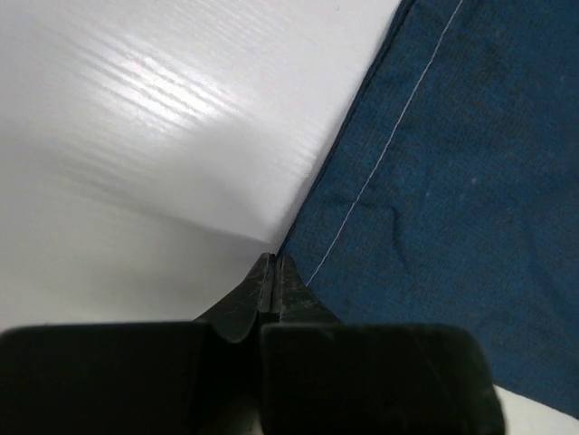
Nearer to camera: the spot at [167, 76], or the spot at [527, 73]?
Answer: The spot at [167, 76].
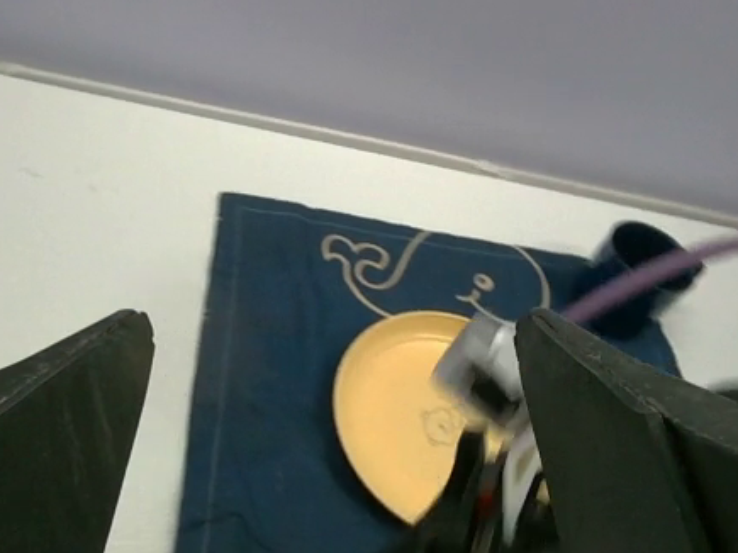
Nearer to camera: the spot at [296, 545], or the spot at [363, 70]?
Answer: The spot at [296, 545].
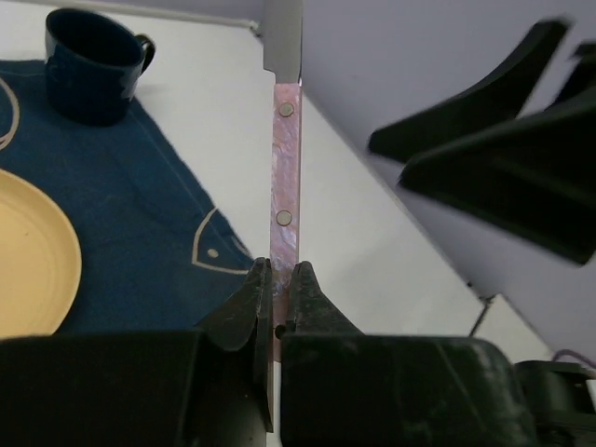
Nearer to camera: the spot at [71, 94], or the spot at [331, 173]?
Answer: The spot at [71, 94].
